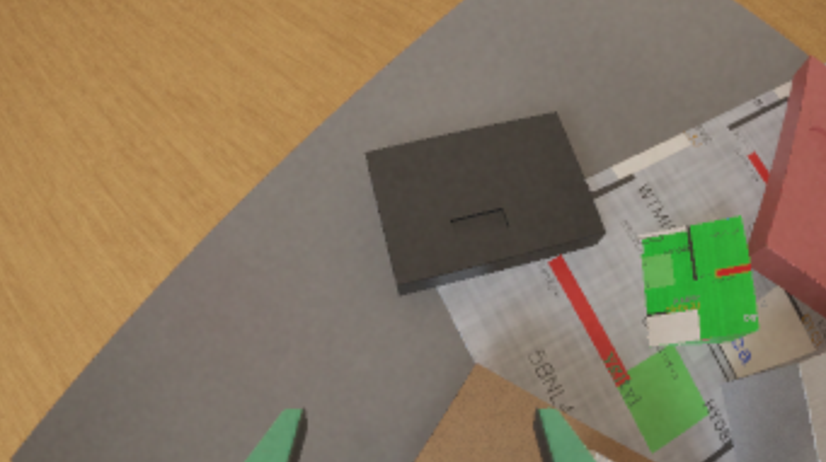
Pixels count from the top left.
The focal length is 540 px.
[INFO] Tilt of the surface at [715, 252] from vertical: 58 deg
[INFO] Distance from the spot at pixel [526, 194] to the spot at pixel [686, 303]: 99 mm
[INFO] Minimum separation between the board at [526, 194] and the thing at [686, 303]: 25 mm
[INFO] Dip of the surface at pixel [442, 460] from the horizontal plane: 0 deg
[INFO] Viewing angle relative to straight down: 22 deg
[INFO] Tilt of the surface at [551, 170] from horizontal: 0 deg
